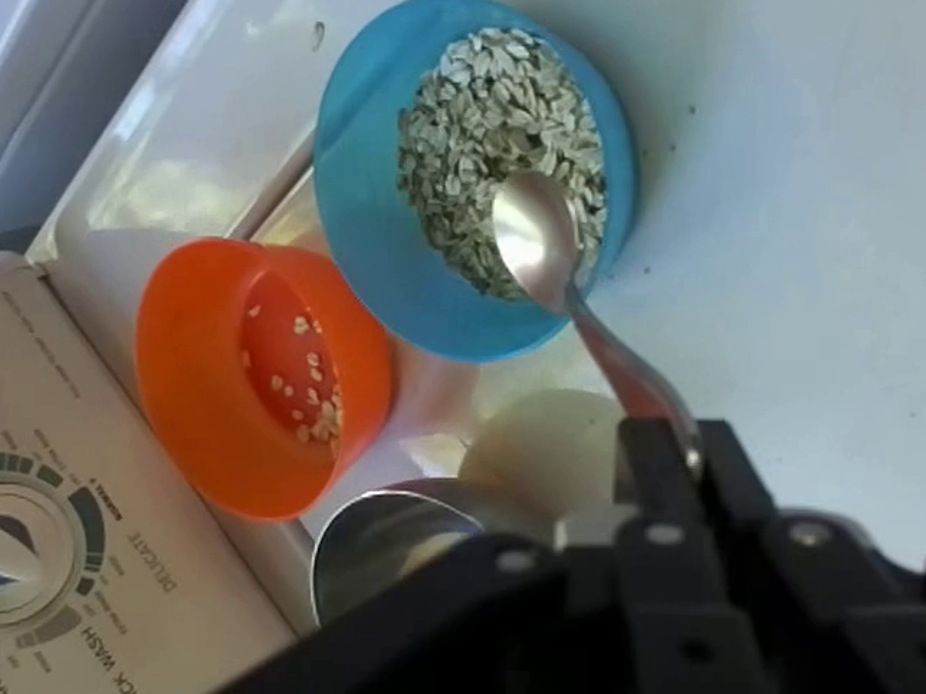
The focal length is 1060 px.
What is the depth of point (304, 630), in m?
0.52
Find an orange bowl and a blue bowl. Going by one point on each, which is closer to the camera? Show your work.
Orange bowl: pixel (263, 362), depth ≈ 48.2 cm
Blue bowl: pixel (475, 326), depth ≈ 37.6 cm
Depths: 37.6 < 48.2
Answer: blue bowl
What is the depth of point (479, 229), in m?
0.37
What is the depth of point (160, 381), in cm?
46.6
